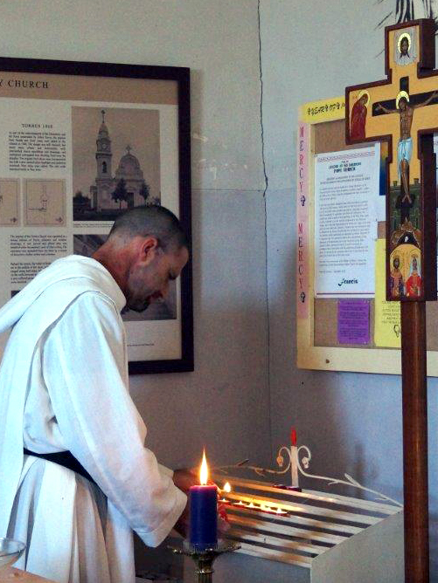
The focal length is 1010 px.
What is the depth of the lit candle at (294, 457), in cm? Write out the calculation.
Endpoints: (292, 427), (295, 488)
Physical span ≈ 18.2 cm
Span in the image = √((295 − 292)² + (488 − 427)²) = 61 px
Distance from the camera = focal length × physical span ÷ span in the image = 1010 × 18.2 ÷ 61 = 301.3 cm
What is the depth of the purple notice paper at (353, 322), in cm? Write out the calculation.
Endpoints: (353, 298), (353, 346)
Physical span ≈ 15.7 cm
Span in the image = 346 − 298 = 48 px
Distance from the camera = focal length × physical span ÷ span in the image = 1010 × 15.7 ÷ 48 = 330.4 cm
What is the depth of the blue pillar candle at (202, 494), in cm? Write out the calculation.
Endpoints: (204, 451), (203, 550)
Physical span ≈ 21.2 cm
Span in the image = √((204 − 203)² + (550 − 451)²) = 99 px
Distance from the camera = focal length × physical span ÷ span in the image = 1010 × 21.2 ÷ 99 = 216.3 cm
